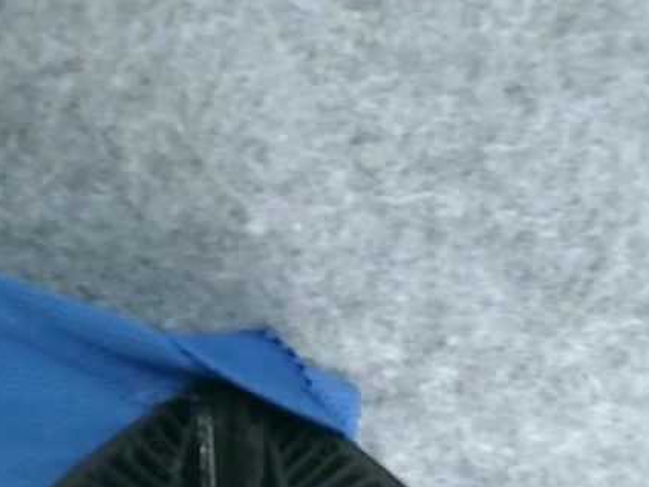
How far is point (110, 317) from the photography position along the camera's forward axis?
0.356 feet

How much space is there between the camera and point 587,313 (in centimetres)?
12.4

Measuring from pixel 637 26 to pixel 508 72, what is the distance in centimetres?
2.3

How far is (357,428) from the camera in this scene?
123 millimetres

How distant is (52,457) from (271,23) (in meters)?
0.08

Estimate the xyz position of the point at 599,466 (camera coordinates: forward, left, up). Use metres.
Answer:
(0.126, -0.049, -0.040)

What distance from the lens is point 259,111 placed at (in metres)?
0.12

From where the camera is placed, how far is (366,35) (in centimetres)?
12.1

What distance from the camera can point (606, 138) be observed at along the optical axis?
12.3 cm

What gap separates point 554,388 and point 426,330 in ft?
0.08

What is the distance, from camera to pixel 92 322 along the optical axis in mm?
108

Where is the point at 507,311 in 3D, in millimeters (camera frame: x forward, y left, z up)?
(124, -32, -12)

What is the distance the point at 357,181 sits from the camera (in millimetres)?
122

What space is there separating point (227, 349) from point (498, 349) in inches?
1.88

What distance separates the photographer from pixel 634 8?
4.81 inches

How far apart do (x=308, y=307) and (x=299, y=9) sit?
0.05 metres

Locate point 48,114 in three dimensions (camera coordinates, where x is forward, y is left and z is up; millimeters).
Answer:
(119, 48, 22)

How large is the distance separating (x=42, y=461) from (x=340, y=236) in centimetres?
6.3
